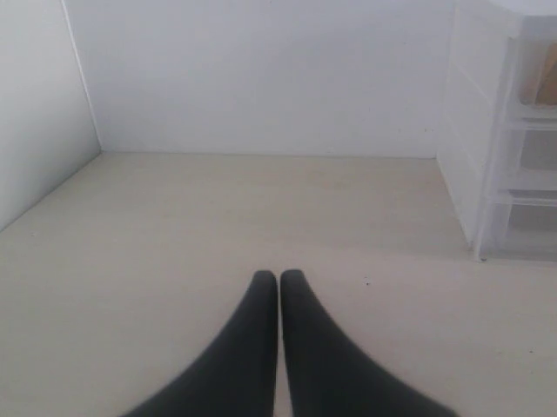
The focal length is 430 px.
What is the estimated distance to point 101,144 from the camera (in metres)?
0.759

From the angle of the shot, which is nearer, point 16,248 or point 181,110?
point 16,248

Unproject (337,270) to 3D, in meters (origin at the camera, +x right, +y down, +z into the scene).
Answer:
(0.062, 0.083, 0.438)

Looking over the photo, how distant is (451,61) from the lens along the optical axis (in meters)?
0.588

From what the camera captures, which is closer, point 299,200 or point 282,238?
point 282,238

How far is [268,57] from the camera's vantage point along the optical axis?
24.91 inches

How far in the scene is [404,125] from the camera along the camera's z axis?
25.69 inches

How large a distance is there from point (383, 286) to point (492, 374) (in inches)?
4.61

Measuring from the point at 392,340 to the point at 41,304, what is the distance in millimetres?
327

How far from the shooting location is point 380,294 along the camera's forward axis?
40.8 cm

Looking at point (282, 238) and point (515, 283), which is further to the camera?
point (282, 238)

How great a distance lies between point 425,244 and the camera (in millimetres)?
473

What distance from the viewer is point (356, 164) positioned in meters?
0.662

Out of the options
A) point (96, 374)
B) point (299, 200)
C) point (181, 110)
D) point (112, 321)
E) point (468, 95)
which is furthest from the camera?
point (181, 110)

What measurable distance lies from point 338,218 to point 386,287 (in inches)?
5.12

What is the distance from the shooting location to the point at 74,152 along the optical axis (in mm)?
692

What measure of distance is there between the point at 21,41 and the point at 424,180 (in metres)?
0.575

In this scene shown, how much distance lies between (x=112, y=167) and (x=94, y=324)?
0.362 metres

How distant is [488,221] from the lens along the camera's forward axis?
42.6cm

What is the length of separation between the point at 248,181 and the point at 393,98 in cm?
24.8

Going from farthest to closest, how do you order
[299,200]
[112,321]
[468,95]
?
[299,200], [468,95], [112,321]

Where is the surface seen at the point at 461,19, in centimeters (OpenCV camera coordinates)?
(22.8, -20.9, 53.3)

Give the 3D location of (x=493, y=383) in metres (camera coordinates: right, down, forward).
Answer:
(0.161, 0.144, 0.321)
